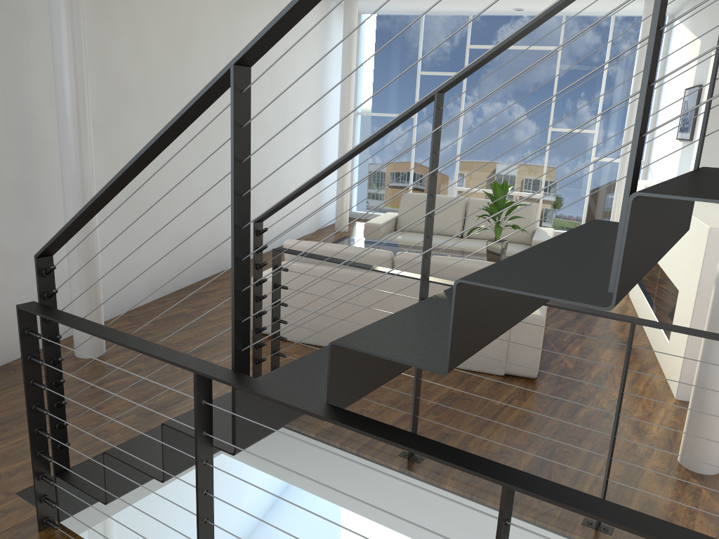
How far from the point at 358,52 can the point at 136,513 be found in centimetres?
558

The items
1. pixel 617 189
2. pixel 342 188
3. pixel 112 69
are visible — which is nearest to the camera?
pixel 112 69

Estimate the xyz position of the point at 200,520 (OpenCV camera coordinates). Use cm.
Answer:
(-36, 54, 142)

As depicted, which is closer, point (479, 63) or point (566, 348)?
point (479, 63)

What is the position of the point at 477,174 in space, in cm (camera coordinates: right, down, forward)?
(139, -132, 738)

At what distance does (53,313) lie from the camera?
1.63 meters

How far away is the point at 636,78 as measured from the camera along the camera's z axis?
5735 mm

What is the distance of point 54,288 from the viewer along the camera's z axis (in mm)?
1752

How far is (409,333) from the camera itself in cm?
125

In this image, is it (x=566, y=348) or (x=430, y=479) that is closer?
(x=430, y=479)

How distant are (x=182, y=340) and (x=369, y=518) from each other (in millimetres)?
1567

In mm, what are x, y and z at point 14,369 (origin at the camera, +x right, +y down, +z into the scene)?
(-1644, 399, 2965)

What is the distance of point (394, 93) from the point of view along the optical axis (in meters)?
7.44

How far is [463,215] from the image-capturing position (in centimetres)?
576

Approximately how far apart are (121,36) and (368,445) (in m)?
2.68

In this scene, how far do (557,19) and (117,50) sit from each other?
5028mm

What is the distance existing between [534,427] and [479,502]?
62 cm

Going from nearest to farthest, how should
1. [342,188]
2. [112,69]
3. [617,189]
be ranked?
[112,69] → [617,189] → [342,188]

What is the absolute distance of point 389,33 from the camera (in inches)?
287

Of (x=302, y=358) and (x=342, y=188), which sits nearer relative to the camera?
(x=302, y=358)

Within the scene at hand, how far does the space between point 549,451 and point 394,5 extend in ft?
18.2

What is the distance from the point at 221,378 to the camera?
1.28 m

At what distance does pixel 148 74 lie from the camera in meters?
3.78
